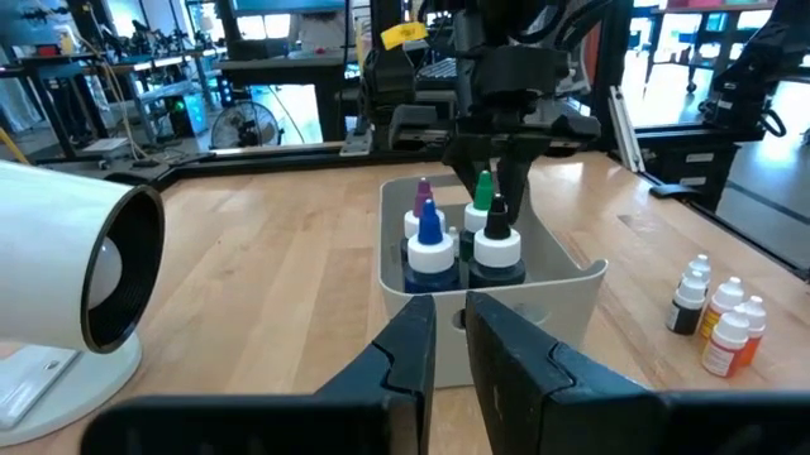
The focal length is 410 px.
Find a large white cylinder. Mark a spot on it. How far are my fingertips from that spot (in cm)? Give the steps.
Where the fingertips would meet: at (446, 303), depth ≈ 11.0 cm
Large white cylinder: at (76, 273), depth ≈ 21.2 cm
Forward = object depth − fingertip depth = 21.2 − 11.0 = 10.2 cm
Right of the fingertips ≈ -18.4 cm
Down from the fingertips ≈ 0.3 cm
Straight-line distance = √(forward² + right² + down²) = √(10.2² + (-18.4)² + 0.3²) = 21.0 cm
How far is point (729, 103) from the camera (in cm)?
67.7
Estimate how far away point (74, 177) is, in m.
0.245
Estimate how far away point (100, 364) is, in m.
0.293
